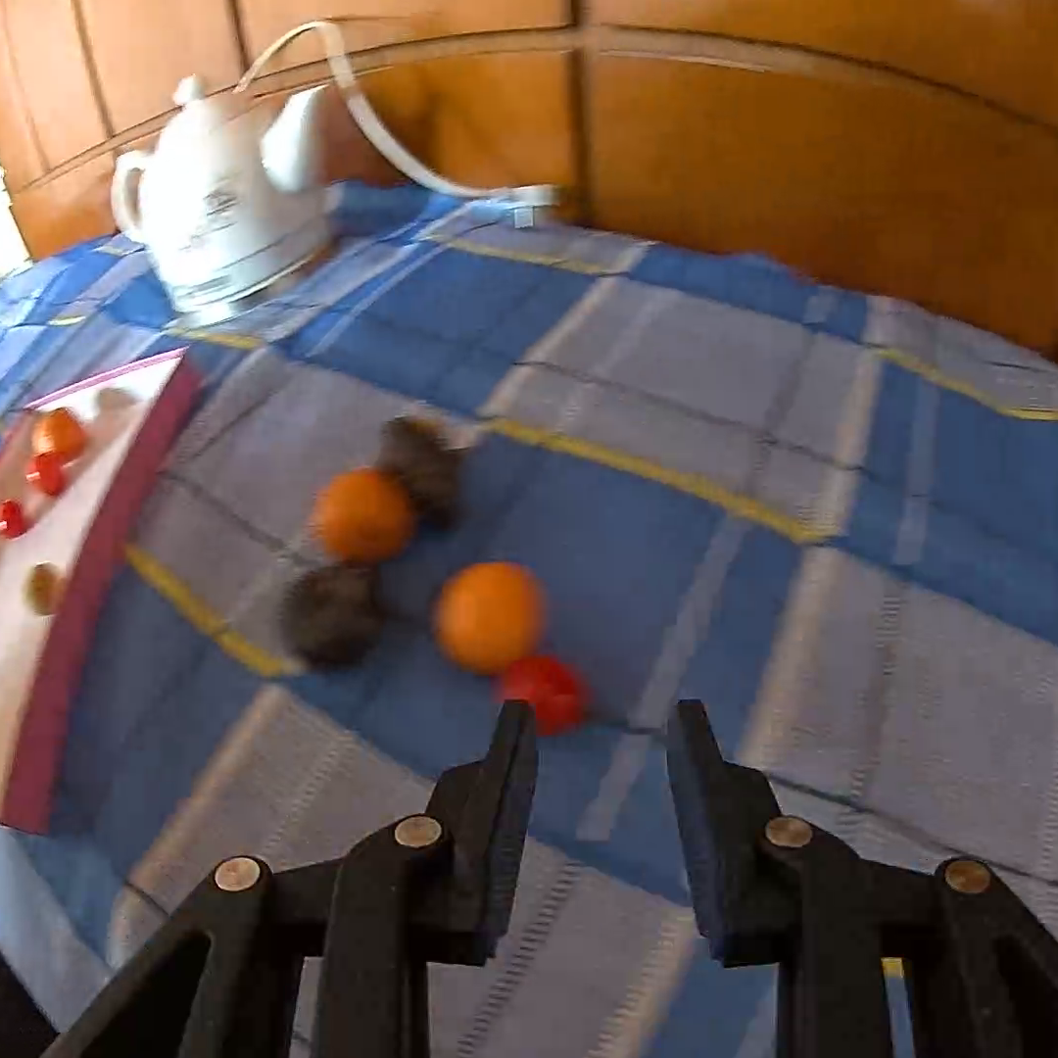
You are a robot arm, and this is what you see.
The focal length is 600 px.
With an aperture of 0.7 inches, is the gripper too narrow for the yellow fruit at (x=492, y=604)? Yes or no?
yes

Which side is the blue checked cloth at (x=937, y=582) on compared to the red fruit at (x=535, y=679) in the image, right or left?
right

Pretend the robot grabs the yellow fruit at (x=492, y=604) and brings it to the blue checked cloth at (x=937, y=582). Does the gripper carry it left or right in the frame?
right

